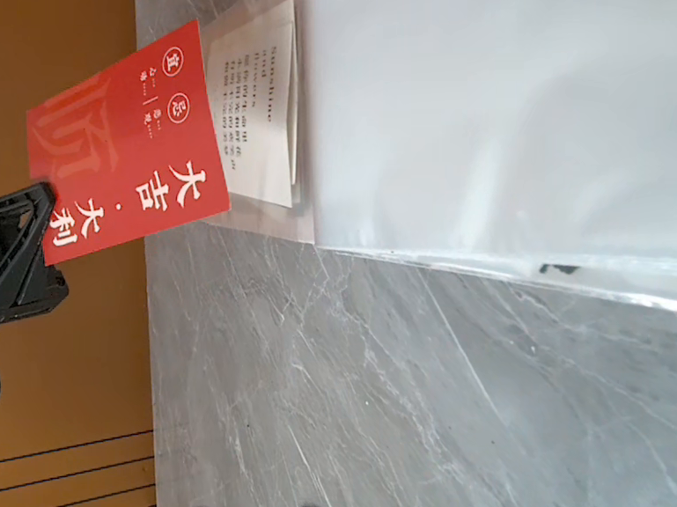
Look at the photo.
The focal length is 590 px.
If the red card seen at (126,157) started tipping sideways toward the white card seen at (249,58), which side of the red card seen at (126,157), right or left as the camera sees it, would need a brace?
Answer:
right
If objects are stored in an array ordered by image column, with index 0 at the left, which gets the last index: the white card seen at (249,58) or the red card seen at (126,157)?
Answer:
the white card
